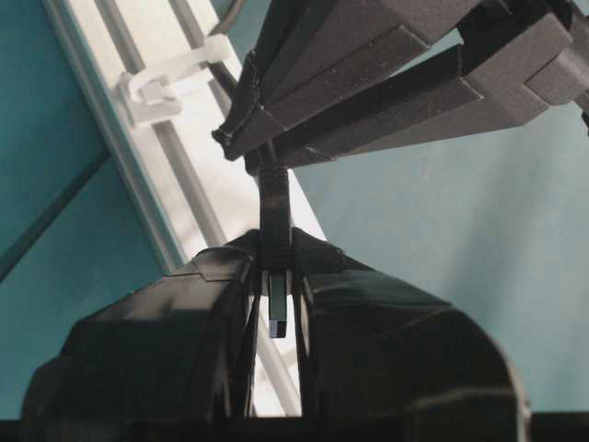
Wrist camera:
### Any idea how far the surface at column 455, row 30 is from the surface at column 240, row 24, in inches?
5 in or so.

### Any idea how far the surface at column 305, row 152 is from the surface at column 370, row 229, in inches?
5 in or so.

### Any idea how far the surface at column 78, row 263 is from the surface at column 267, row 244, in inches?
4 in or so.

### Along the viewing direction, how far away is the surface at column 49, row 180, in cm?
It's roughly 22 cm from the lens.

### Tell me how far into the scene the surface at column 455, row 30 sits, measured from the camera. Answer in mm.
328 mm or so.

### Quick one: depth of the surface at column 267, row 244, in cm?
Approximately 15 cm.

